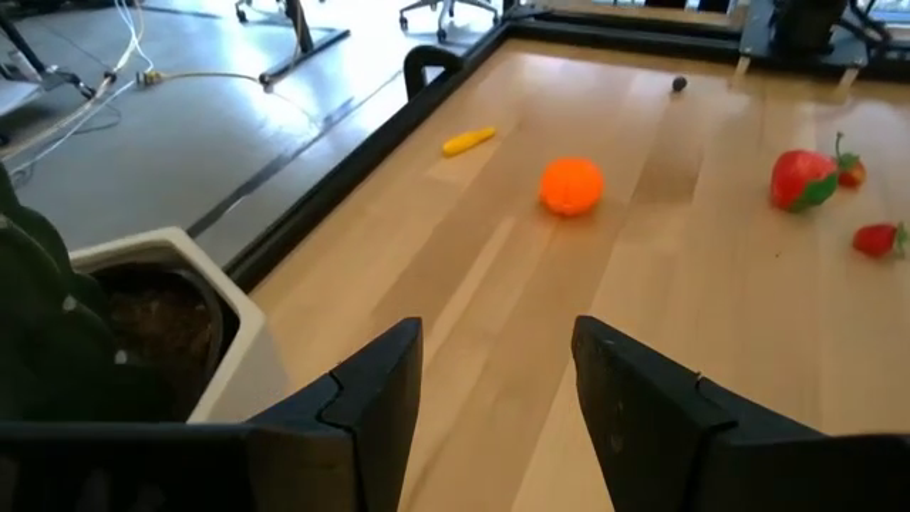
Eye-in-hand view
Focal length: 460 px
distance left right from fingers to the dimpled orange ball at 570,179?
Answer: About 8.1 cm right, I think.
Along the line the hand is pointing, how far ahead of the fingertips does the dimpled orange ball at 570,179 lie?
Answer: Roughly 28.3 cm ahead of the tips.
